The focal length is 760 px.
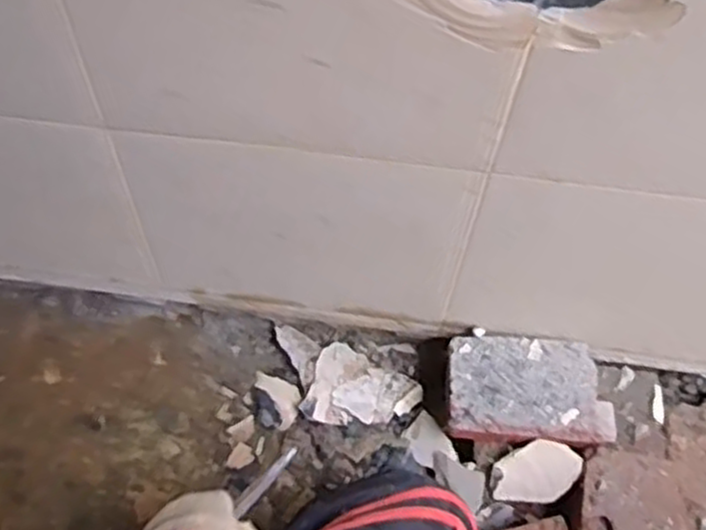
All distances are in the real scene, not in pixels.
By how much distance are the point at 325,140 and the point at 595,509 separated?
464 mm

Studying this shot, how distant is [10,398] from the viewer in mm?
883

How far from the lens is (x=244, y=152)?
0.65 meters

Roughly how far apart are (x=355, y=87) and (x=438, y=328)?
39.2 cm

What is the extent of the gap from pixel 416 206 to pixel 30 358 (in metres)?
0.52

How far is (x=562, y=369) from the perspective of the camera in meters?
0.85

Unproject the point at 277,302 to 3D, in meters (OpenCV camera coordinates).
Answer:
(-0.089, 0.043, 0.892)

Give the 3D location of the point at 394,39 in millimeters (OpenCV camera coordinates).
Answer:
(29, -156, 519)

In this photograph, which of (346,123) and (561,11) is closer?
(561,11)

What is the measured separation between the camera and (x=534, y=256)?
2.389 feet

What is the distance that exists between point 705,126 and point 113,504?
0.70 m

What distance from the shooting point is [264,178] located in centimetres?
68.2

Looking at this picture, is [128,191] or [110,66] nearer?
[110,66]

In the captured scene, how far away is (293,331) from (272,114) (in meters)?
0.40

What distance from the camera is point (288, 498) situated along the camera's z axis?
2.842 feet

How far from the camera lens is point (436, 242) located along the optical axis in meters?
0.73

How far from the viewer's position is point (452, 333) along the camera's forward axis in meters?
0.88

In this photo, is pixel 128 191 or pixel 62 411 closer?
pixel 128 191

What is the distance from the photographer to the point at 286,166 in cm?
66.0

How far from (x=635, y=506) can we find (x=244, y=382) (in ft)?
1.45

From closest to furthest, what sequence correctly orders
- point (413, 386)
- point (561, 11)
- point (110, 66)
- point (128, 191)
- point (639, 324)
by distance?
point (561, 11) → point (110, 66) → point (128, 191) → point (639, 324) → point (413, 386)

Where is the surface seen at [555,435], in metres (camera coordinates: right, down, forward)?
(0.209, 0.176, 0.824)

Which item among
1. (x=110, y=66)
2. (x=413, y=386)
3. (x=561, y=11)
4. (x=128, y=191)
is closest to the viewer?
(x=561, y=11)
